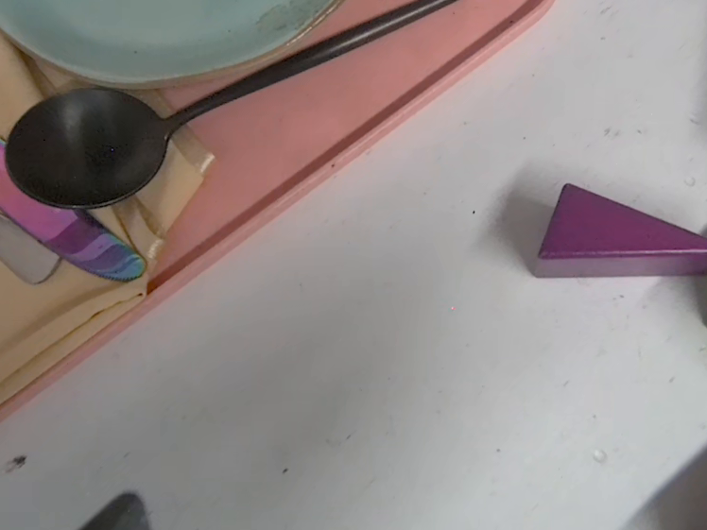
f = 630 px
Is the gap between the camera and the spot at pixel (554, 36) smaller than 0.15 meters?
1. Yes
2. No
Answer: 2
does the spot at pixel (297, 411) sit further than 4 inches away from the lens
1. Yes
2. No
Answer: 1
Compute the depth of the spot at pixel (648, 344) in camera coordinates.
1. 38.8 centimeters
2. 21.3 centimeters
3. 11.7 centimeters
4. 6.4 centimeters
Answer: 2
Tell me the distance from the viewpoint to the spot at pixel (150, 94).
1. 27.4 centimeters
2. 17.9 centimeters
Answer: 1
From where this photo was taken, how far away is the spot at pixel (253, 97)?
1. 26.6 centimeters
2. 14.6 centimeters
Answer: 1
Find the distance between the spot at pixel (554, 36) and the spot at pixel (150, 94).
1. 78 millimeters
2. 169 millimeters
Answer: 2
